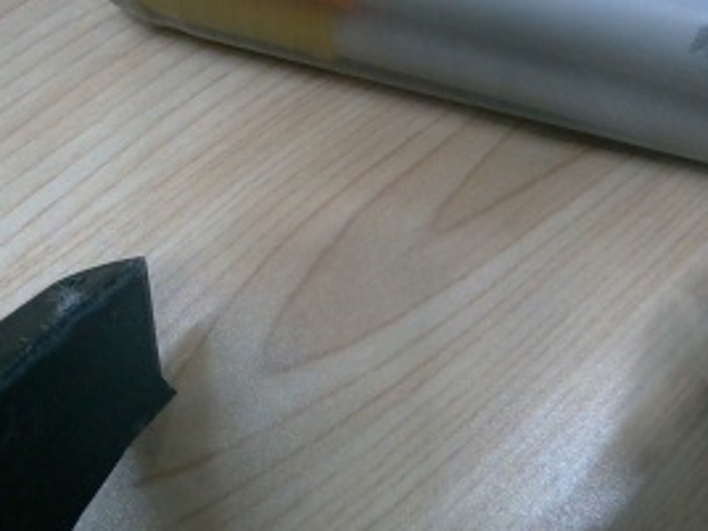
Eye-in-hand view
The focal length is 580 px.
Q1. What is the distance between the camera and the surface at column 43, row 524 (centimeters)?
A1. 6.4 centimetres

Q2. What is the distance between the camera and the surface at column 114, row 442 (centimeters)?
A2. 7.6 centimetres

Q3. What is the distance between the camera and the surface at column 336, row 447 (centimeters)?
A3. 9.5 centimetres

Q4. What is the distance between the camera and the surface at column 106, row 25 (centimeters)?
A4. 13.6 centimetres

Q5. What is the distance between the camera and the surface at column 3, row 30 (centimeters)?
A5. 13.5 centimetres

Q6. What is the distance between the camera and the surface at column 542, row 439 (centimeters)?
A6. 9.4 centimetres

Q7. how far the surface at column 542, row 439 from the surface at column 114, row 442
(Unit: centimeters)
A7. 6.6 centimetres

